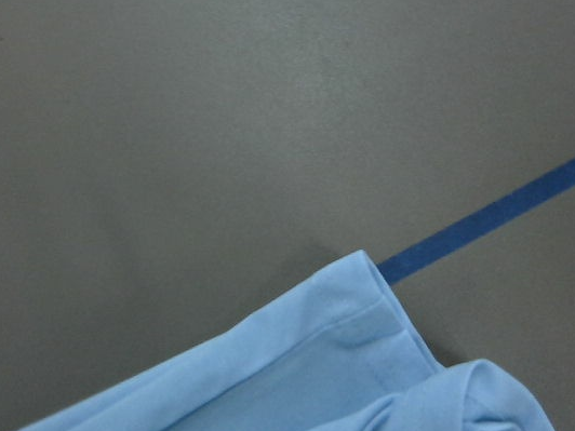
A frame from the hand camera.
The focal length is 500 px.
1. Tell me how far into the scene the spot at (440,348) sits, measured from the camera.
20cm
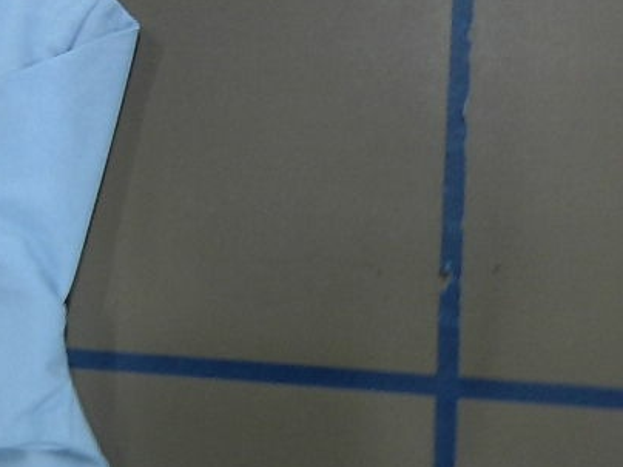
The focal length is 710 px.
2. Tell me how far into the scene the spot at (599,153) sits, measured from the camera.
35cm
